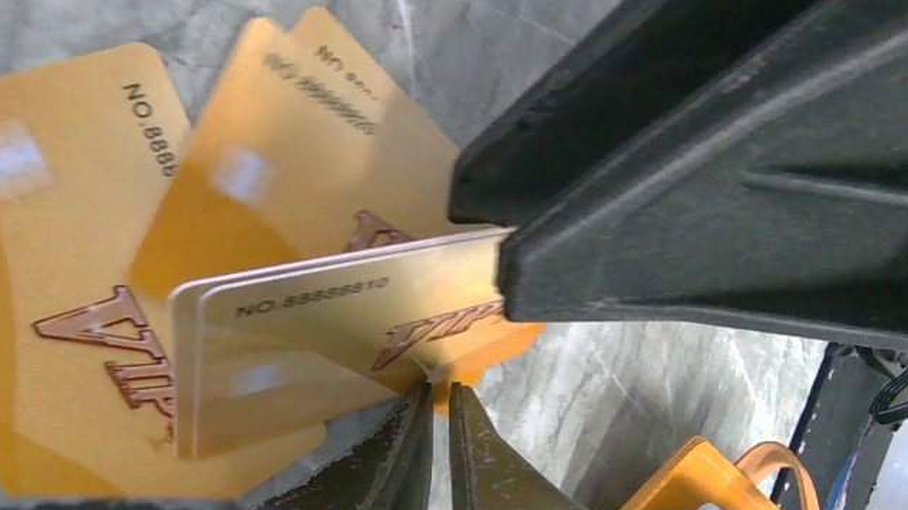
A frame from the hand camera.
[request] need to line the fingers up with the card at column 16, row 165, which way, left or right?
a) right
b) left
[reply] b
